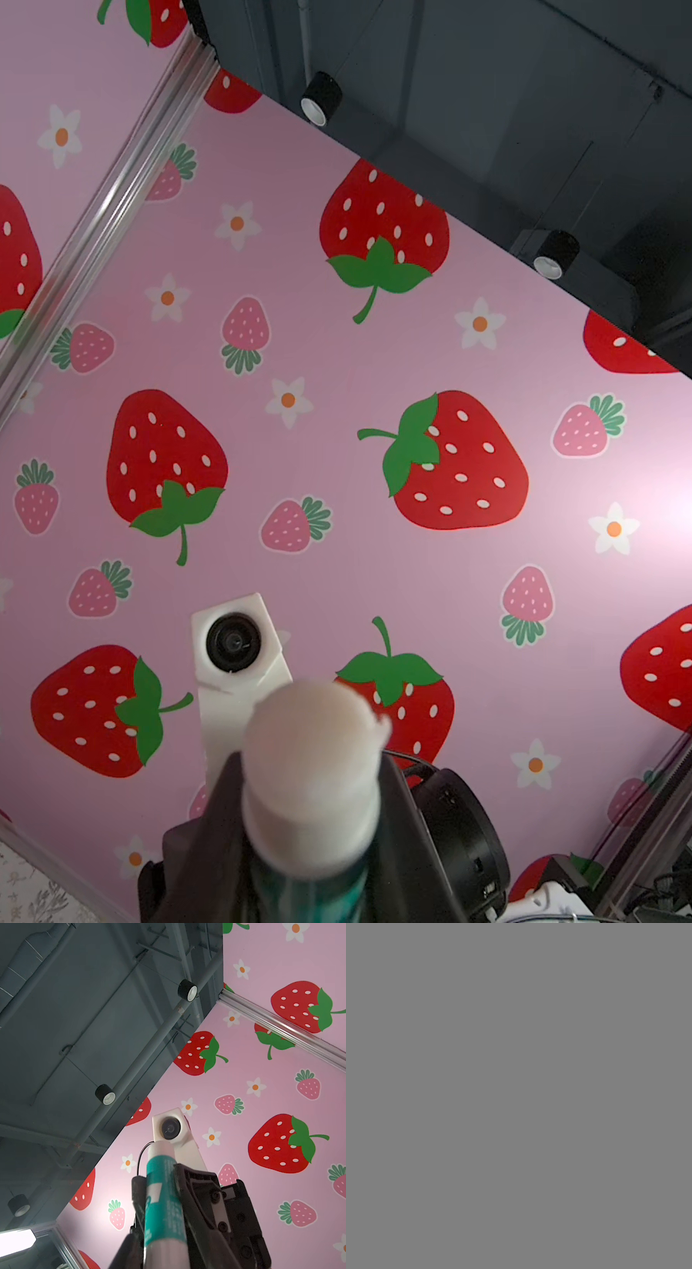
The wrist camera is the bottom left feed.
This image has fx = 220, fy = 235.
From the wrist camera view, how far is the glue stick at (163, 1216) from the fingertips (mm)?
The glue stick at (163, 1216) is 14 millimeters away.
